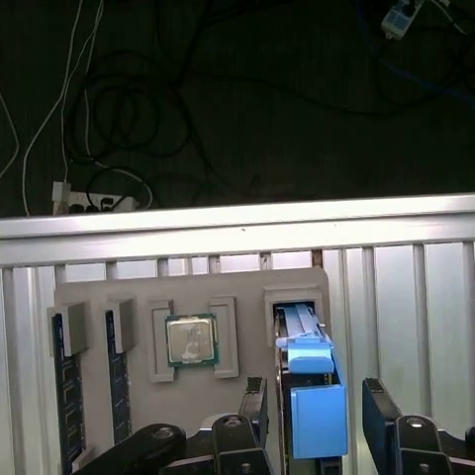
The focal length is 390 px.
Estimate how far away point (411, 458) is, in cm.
9.2
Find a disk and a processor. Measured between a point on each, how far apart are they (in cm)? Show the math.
Disk: at (313, 397), depth ≈ 14.6 cm
Processor: at (191, 341), depth ≈ 28.4 cm
Difference in the image plane ≈ 8.2 cm
Depth difference = 28.4 - 14.6 = 13.8 cm
Distance = sqrt(difference in the image plane^2 + depth difference^2) = sqrt(8.2^2 + 13.8^2) = 16.1 cm
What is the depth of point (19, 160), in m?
1.132
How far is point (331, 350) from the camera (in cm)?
14.9
